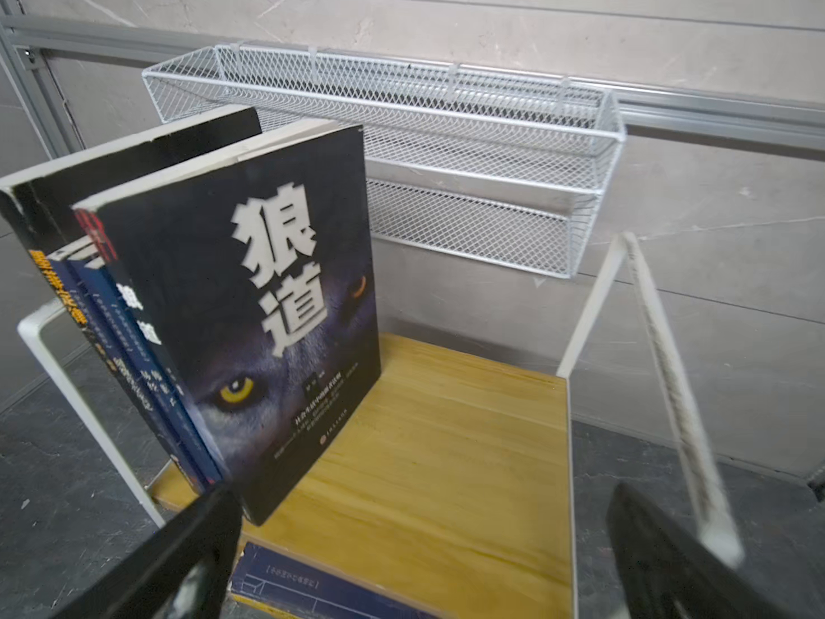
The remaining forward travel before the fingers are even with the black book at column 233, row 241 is 107 mm.
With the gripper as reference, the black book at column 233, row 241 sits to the left.
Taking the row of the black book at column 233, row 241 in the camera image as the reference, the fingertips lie below it.
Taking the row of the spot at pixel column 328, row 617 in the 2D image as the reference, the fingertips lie above it.
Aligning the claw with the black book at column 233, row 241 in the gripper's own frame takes 95 mm left and 23 mm up.
